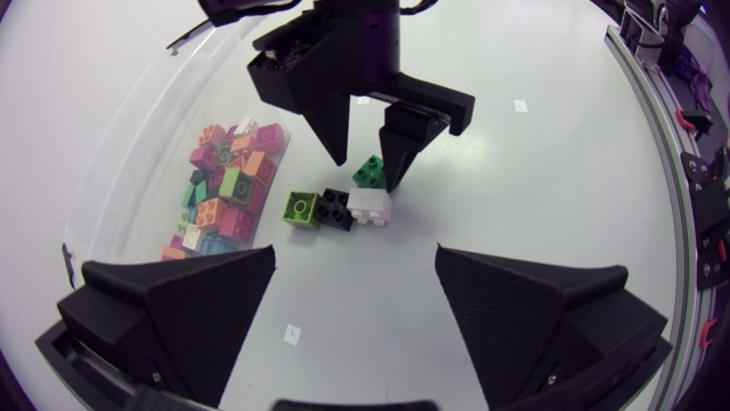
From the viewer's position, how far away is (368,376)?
6.87 inches

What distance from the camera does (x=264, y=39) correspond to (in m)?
0.114

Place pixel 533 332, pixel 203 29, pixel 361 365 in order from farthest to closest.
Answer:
pixel 203 29 → pixel 361 365 → pixel 533 332

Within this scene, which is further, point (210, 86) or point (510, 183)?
point (510, 183)

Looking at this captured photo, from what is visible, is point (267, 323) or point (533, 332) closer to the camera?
point (533, 332)

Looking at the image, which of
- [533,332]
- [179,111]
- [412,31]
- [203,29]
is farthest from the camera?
[412,31]

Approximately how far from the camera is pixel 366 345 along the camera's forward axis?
189mm

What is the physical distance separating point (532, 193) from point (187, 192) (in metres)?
0.302

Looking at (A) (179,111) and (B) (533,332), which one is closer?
(B) (533,332)

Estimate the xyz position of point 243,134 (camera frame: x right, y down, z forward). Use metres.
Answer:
(-0.112, -0.053, 0.242)

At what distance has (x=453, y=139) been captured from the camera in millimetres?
252

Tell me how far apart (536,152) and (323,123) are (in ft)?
0.698

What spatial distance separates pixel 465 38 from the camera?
324 mm

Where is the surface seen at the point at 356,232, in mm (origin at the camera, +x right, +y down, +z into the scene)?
(2, 43, 241)

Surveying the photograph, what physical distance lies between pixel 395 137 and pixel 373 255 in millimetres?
109

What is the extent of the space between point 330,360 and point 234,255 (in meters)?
0.173

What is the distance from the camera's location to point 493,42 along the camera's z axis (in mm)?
304

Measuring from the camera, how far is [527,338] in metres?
0.042

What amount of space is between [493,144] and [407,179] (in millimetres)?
98

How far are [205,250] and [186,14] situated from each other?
2.041ft

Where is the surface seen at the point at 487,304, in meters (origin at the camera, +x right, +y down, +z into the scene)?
(0.038, 0.034, 0.062)

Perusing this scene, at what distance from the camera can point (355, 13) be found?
0.402 ft

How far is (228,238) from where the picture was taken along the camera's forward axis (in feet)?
0.759
